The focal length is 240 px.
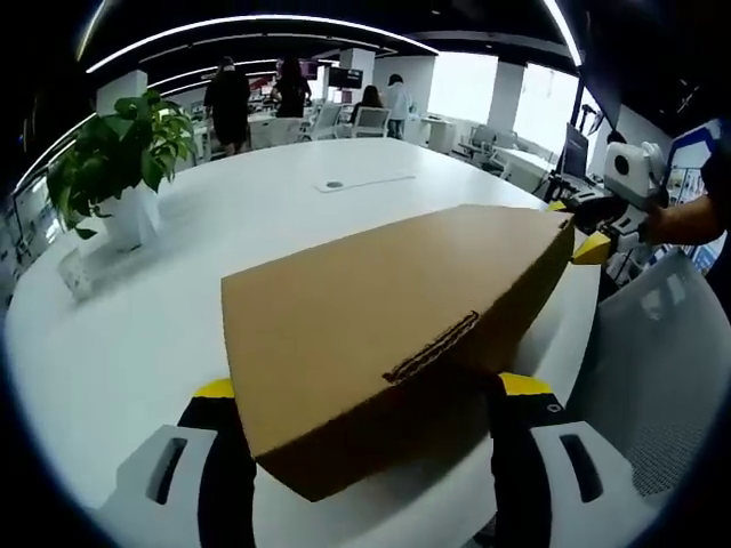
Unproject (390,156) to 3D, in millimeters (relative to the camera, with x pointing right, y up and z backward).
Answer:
(62, 431, -829)

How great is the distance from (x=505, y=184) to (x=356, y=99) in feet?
12.331

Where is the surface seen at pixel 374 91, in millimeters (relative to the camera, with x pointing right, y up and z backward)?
(7, 2351, -2507)

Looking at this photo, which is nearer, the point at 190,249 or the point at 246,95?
the point at 190,249

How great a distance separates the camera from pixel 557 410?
6.1 centimetres

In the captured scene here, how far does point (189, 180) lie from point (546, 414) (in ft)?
3.032

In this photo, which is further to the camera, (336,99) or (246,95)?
(336,99)

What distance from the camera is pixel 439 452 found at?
157mm

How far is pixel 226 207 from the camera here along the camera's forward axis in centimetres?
44.0

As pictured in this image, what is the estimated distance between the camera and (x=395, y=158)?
817 millimetres

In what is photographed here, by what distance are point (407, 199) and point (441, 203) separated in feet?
0.268

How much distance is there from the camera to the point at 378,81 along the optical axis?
209.05 inches

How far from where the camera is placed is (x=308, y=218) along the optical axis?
41.9 centimetres

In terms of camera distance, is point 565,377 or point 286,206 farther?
point 286,206

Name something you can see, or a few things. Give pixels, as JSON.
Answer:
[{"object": "closed shoe box", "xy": [388, 331]}]

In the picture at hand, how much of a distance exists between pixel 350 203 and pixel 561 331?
44.4cm

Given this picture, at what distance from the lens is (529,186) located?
2246mm

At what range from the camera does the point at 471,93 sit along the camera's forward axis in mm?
3879
